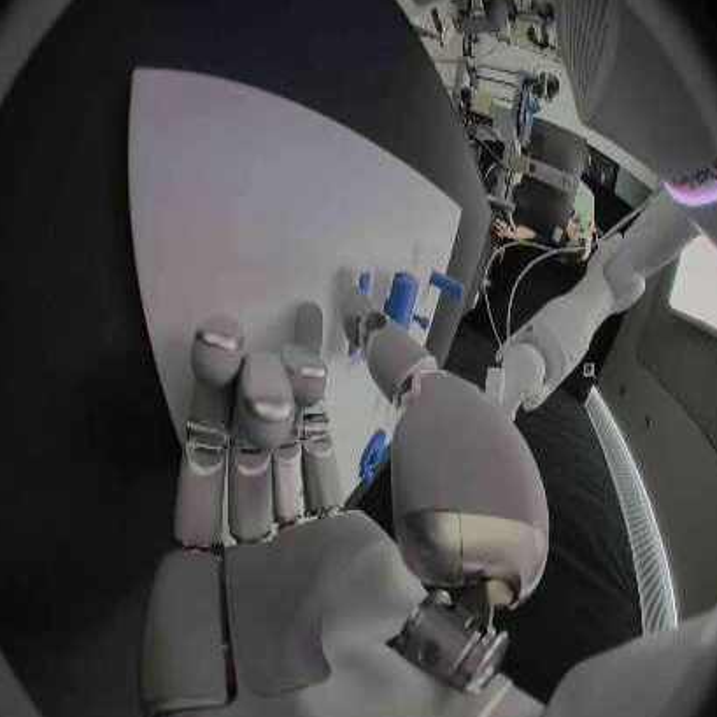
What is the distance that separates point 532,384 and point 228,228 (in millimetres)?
442

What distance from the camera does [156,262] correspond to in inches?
2.54

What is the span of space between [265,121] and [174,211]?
0.160ft

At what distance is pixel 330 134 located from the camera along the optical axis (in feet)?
0.35

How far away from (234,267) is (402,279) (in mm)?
122

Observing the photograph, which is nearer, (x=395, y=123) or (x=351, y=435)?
(x=395, y=123)

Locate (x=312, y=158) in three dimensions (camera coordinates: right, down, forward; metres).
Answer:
(-0.022, -0.083, 0.105)

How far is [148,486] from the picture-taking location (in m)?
0.09

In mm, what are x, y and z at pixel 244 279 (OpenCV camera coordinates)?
(-53, -30, 101)

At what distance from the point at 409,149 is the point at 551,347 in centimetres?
37.2

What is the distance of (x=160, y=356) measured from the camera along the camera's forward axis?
7.7 centimetres

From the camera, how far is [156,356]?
75 mm

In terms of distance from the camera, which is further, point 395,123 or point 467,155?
point 467,155

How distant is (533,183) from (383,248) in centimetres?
134.3

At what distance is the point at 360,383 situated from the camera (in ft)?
0.79

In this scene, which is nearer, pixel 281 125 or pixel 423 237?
pixel 281 125

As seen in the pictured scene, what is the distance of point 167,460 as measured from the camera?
98 mm

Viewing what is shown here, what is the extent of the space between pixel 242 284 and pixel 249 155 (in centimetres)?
4.7

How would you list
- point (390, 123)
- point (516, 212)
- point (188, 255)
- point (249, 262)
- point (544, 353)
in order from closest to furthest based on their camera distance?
point (188, 255) → point (249, 262) → point (390, 123) → point (544, 353) → point (516, 212)

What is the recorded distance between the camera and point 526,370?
347mm

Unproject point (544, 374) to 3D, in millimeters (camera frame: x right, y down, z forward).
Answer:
(336, 18, 351)

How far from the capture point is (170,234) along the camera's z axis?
6.6cm

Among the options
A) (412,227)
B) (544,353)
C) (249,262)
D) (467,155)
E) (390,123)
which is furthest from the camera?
(544,353)
